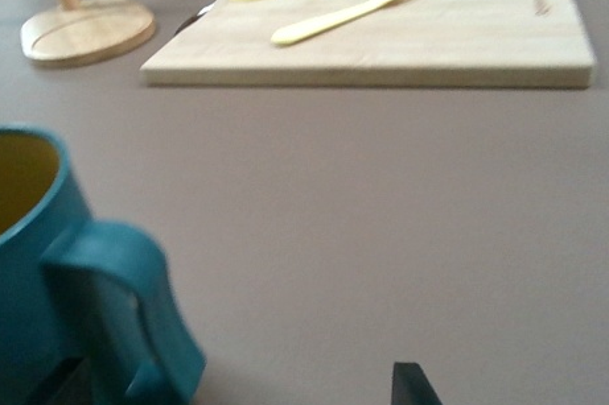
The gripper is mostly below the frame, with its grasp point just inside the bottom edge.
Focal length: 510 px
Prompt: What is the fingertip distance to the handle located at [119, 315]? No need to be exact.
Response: 5 cm

